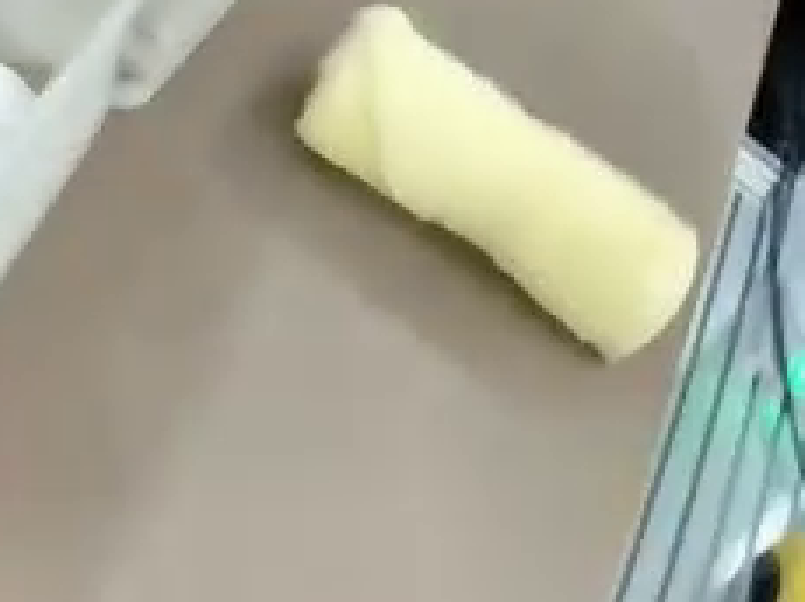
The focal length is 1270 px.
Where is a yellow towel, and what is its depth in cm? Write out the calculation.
Position in the image: (397, 113)
Edge pixels: (325, 58), (674, 310)
Span in pixels = √((674 - 325)² + (310 - 58)²) = 430 px
Actual span ≈ 21.2 cm
Depth = focal length × actual span / span in pixels = 1270 × 21.2 / 430 = 62.6 cm
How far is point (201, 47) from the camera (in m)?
0.632
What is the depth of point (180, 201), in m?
0.579
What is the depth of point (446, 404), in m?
0.600
